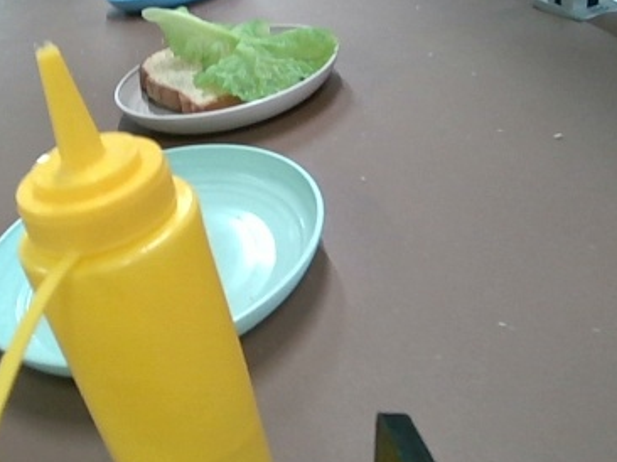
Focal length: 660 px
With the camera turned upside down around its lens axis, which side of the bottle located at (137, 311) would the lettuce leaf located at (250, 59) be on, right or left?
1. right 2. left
2
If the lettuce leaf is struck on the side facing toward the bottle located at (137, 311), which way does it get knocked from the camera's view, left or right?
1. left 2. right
2
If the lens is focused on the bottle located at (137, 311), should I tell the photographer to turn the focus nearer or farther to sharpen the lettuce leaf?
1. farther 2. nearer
1
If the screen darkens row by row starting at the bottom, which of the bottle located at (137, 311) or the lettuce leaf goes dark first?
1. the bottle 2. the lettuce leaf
1
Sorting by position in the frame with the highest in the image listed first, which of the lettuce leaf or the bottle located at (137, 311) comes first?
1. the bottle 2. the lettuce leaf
2
